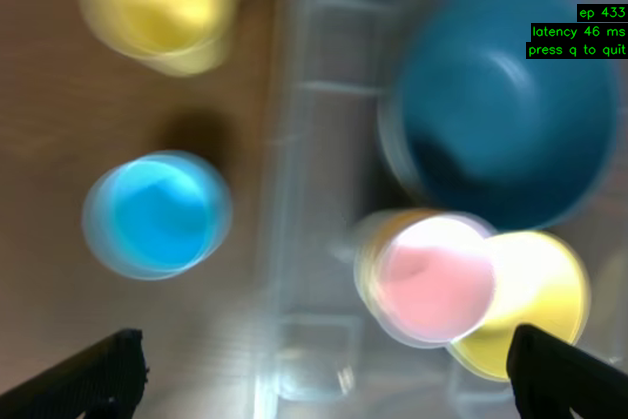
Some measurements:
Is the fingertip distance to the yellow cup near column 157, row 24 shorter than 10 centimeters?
No.
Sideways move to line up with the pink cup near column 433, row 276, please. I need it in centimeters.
6.8 centimeters to the right.
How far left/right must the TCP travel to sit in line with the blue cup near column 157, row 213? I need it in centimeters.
13.4 centimeters to the left.
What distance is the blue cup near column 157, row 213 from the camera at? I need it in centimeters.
31.6 centimeters.
